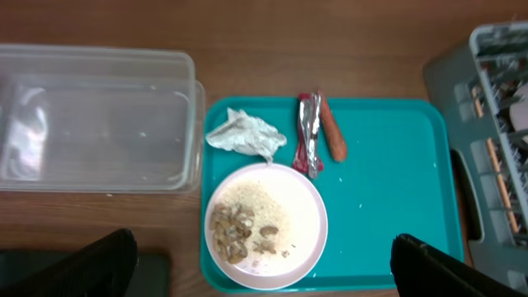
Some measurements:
- What's the straight-line gap from fingertip to the teal tray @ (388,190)? Round it.
- 41 cm
